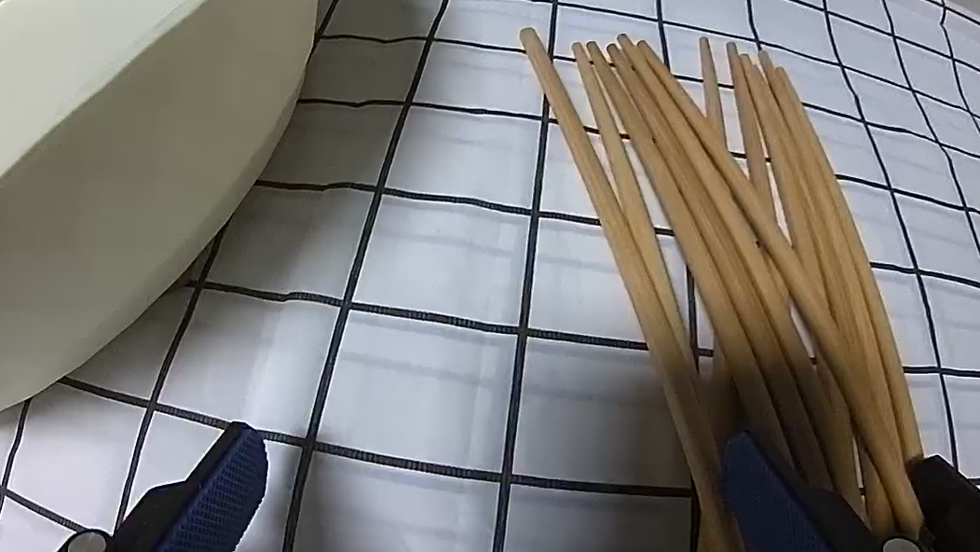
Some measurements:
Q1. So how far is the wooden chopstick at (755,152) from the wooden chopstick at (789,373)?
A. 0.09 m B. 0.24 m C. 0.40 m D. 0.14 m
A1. A

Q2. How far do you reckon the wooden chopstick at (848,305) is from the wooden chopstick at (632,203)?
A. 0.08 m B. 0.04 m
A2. A

